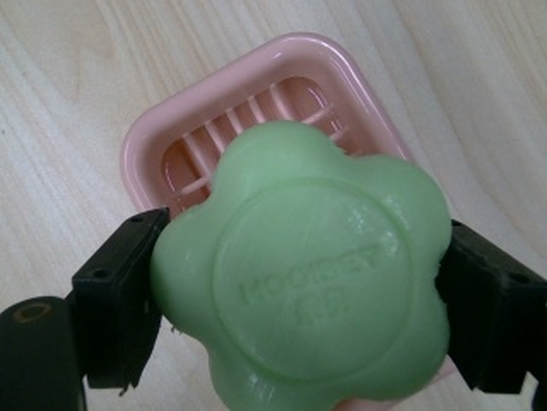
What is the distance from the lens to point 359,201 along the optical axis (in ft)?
0.23

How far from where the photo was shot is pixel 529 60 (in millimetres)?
155

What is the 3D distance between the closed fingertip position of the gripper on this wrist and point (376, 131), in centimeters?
4.4

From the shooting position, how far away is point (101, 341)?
0.214 ft

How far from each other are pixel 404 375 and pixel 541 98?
139 mm

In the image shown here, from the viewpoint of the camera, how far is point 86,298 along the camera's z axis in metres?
0.06

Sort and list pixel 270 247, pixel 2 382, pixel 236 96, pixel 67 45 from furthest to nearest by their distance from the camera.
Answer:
pixel 67 45 → pixel 236 96 → pixel 270 247 → pixel 2 382

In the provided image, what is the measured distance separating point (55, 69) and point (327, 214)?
5.54 inches

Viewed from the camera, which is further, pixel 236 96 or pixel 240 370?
pixel 236 96

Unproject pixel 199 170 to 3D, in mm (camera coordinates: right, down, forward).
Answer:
(-28, -13, 137)

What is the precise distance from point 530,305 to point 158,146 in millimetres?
105

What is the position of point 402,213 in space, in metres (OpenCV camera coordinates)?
(0.025, 0.001, 0.073)

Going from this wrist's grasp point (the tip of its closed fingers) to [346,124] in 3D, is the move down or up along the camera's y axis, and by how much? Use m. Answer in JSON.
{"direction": "up", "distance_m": 0.034}

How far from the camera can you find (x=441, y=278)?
84 millimetres

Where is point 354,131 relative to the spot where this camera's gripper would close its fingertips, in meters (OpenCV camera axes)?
(0.025, -0.031, 0.013)

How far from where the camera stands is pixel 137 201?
0.12 m

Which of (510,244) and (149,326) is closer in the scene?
(149,326)

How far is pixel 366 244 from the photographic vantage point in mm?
70

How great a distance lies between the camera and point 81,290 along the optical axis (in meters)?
0.06

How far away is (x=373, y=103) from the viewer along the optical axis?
0.397 ft

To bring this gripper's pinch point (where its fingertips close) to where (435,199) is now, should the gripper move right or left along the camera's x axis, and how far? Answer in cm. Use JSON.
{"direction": "right", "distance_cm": 3.0}

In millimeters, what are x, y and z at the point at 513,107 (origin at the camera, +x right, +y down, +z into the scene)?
(97, -40, 154)

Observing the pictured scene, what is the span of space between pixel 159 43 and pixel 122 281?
0.388 ft

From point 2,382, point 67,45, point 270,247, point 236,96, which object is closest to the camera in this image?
point 2,382

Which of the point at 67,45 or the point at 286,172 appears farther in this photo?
the point at 67,45

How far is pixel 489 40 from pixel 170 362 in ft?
0.60
